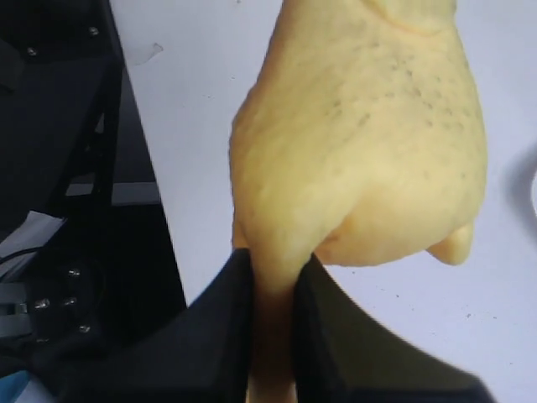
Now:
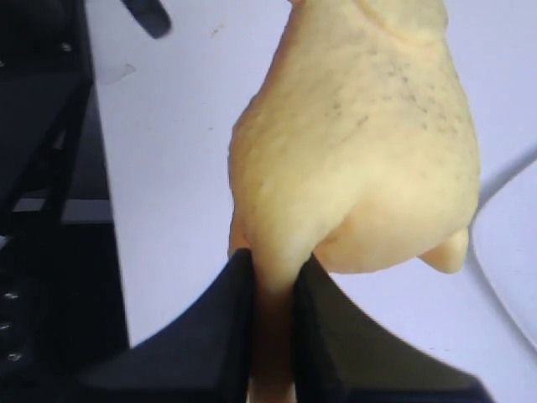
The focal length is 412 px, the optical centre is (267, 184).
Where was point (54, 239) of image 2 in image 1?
[106, 221]
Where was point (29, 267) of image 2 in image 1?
[87, 247]
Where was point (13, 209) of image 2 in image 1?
[66, 193]
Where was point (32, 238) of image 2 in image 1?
[86, 221]
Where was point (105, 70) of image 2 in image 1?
[134, 51]
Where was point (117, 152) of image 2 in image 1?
[155, 130]
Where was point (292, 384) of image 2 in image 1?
moved
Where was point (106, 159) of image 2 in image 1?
[146, 138]
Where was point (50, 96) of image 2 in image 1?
[86, 82]
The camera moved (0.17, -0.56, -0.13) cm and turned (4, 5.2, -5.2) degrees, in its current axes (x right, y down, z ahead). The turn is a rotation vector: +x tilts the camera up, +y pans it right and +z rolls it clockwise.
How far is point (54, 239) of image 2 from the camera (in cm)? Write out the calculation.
Match in image 1: (106, 221)
Lens distortion: small
Corrected for the turn = (106, 221) rotated by (-4, -5.2, 5.2) degrees = (56, 235)
Parallax in y = 235 - 239 = -4 px, too small to triangulate
Depth ≈ 56.5 cm
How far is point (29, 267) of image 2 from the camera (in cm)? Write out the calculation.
Match in image 1: (87, 247)
Lens distortion: small
Corrected for the turn = (87, 247) rotated by (-4, -5.2, 5.2) degrees = (31, 261)
Parallax in y = 261 - 267 = -6 px, too small to triangulate
Depth ≈ 41.1 cm
